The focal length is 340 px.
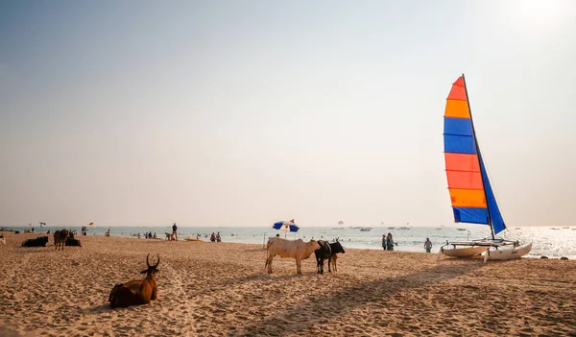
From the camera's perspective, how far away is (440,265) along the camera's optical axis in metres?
21.3

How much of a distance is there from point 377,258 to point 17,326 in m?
22.8

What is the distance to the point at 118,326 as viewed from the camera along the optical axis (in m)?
7.83

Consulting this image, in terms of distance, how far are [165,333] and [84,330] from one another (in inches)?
70.3

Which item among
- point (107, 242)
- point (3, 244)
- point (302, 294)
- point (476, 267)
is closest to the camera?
point (302, 294)

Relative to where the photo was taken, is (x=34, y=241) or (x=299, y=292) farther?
(x=34, y=241)

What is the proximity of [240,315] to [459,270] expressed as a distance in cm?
1461

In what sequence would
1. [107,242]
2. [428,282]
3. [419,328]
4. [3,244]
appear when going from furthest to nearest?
[107,242]
[3,244]
[428,282]
[419,328]

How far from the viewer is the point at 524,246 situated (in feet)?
82.9

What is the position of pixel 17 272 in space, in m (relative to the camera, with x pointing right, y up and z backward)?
(-12.39, -4.75, -15.58)

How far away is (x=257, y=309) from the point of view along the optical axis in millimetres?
9734

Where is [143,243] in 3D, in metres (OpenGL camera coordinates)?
(-18.00, -9.33, -42.34)

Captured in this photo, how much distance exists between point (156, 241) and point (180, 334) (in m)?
42.3

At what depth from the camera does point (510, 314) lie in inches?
368

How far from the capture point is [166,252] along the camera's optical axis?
3030cm

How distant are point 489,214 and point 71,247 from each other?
35.5 m

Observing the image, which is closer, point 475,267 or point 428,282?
point 428,282

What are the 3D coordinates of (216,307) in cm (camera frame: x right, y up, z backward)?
(-207, -404, -985)

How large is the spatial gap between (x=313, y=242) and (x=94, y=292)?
9.89 meters

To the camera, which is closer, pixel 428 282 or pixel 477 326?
pixel 477 326

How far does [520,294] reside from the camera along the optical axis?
11.9m

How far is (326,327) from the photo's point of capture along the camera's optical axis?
26.9 feet

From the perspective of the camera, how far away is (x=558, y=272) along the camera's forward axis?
17938 millimetres
